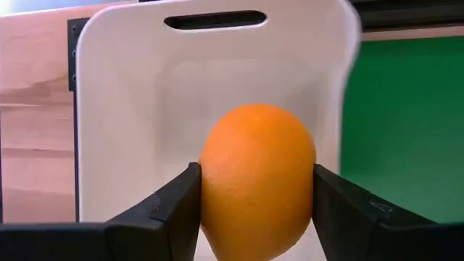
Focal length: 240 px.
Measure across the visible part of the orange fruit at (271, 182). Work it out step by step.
True span ≈ 4.4 cm
Opposite edges: (201, 182), (312, 182)
Span in pixels = 312 - 201 = 111 px
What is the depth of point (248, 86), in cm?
17.6
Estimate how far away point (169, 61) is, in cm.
17.8
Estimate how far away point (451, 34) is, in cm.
15.0
